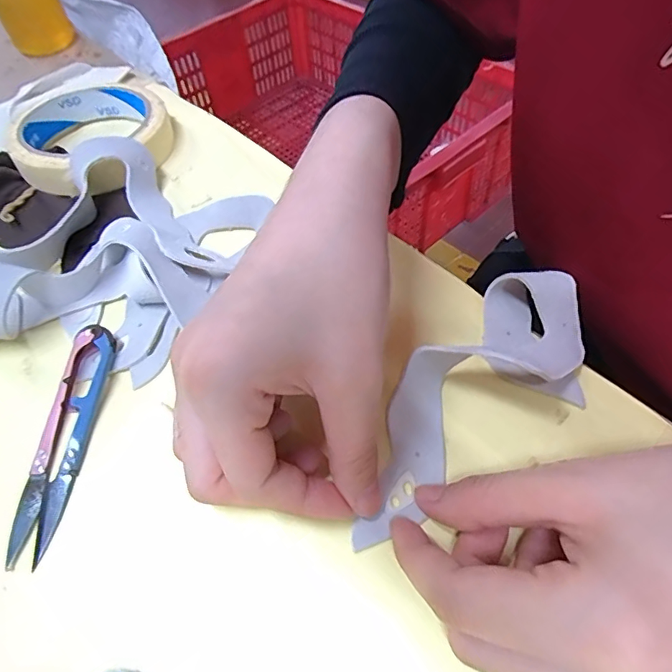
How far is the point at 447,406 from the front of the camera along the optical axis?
0.214 metres

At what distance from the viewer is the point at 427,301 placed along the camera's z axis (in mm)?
243

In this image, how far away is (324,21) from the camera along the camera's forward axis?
3.247ft

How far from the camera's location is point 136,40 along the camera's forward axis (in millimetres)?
689

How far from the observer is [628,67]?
0.207 meters

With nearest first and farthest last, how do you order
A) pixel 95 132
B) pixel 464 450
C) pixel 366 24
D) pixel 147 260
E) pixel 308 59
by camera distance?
pixel 464 450 → pixel 147 260 → pixel 366 24 → pixel 95 132 → pixel 308 59

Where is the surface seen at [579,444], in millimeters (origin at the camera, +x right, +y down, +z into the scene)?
(98, 44, 198)

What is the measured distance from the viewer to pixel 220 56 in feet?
3.166

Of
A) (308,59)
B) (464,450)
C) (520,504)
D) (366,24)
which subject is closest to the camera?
(520,504)

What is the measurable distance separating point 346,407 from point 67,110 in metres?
0.314

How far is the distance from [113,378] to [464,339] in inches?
6.53

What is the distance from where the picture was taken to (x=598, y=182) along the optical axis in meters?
0.241

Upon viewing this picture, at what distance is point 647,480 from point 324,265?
0.382ft

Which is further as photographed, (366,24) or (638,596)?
(366,24)

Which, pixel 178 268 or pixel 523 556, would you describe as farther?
pixel 178 268

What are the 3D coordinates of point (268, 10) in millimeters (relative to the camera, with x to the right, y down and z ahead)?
(-133, -647, 976)

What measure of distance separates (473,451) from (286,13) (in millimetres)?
1070

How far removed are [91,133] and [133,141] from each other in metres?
0.091

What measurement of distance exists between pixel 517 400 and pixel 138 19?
753 millimetres

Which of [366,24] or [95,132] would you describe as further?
[95,132]

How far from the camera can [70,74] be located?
38.7cm

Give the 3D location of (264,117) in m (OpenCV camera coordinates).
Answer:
(-0.152, -0.466, 1.047)

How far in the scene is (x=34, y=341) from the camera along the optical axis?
0.797 feet
